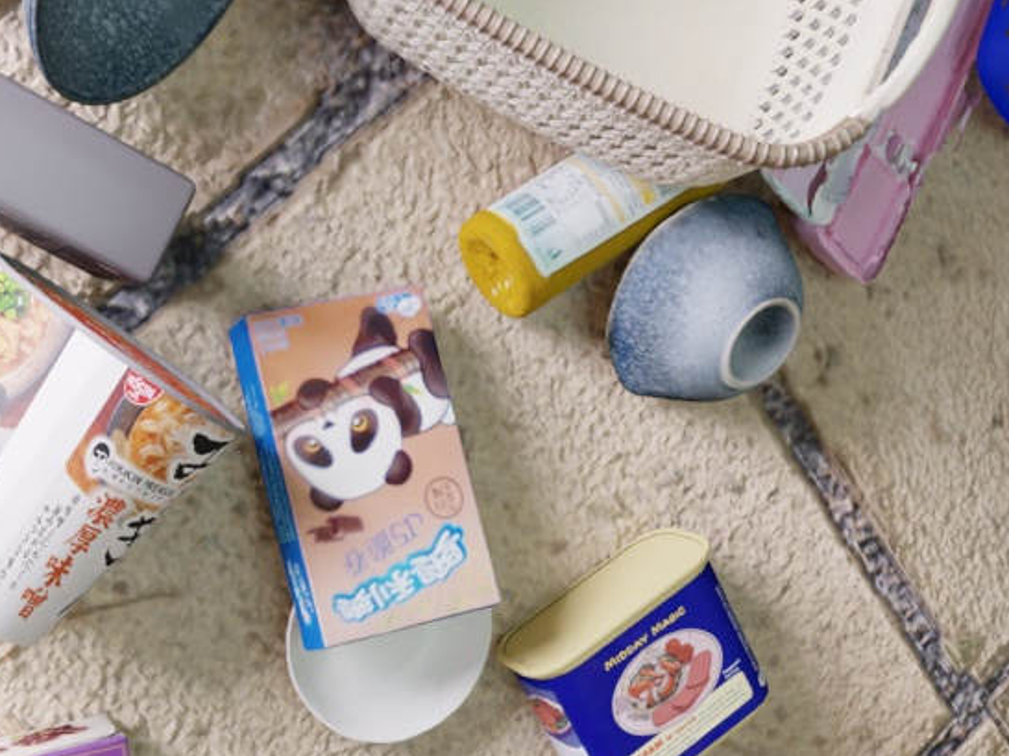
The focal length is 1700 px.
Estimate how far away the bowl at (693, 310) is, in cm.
81.4
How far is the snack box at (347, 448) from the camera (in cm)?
76.1
